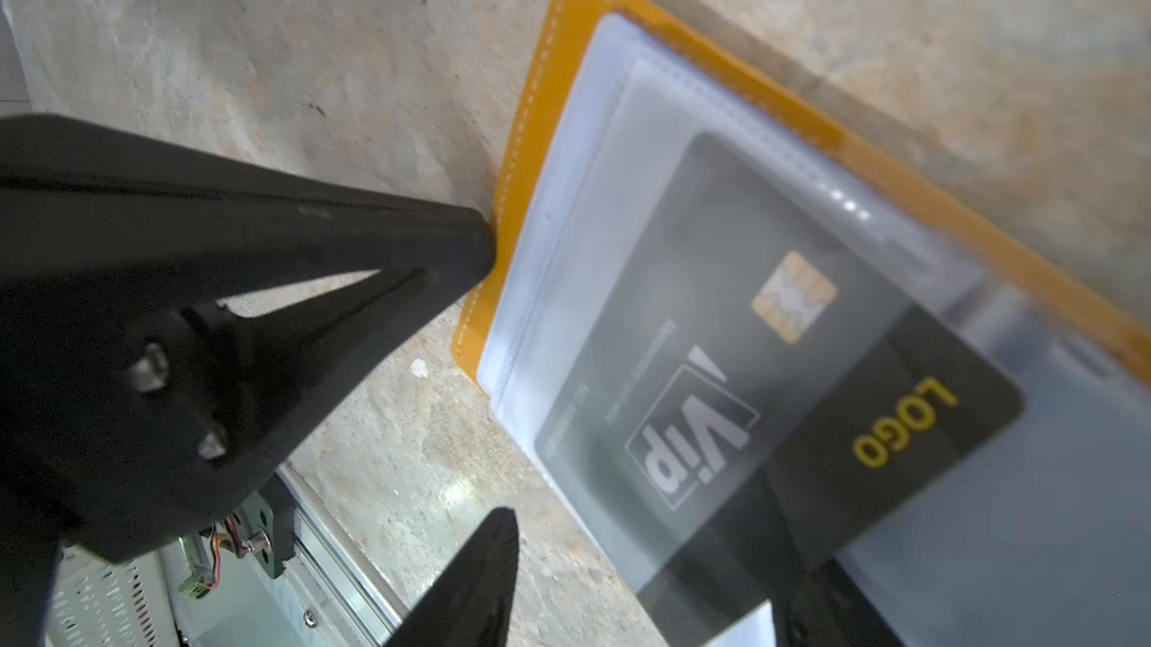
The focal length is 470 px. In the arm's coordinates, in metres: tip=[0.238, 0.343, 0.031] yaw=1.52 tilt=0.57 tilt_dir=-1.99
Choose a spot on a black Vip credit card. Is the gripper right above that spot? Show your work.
Black Vip credit card: pixel (770, 397)
Where the gripper would land: (651, 510)
Error right in the image ≈ 0.022 m
Error up in the image ≈ 0.033 m
Image right, in the arm's axes = (cos(yaw), sin(yaw)) = (cos(1.52), sin(1.52)) = (0.051, 0.999)
Image up, in the arm's axes = (-sin(yaw), cos(yaw)) = (-0.999, 0.051)
Move = error right * image right + error up * image up = 0.022 * (0.051, 0.999) + 0.033 * (-0.999, 0.051) = (-0.032, 0.024) m
New position = tip + move = (0.238, 0.343) + (-0.032, 0.024) = (0.206, 0.367) m
Length of the move = sqrt((-0.032)^2 + 0.024^2) = 0.040 m
Lined up (within 0.02 m)? 0.040 >= 0.02, so no
